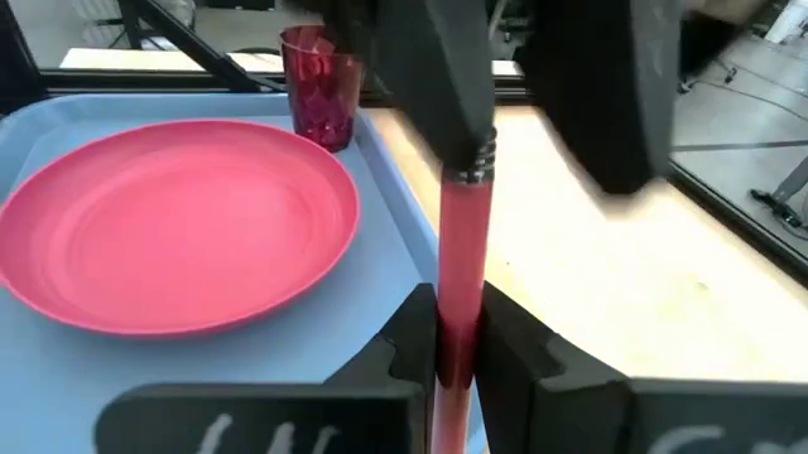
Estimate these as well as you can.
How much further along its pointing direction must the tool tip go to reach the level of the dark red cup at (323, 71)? 32 centimetres
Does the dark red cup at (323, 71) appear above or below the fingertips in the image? above
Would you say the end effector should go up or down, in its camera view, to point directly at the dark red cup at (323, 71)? up
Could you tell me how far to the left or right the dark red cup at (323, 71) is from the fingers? 9 centimetres to the left
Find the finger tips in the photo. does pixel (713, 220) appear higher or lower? higher
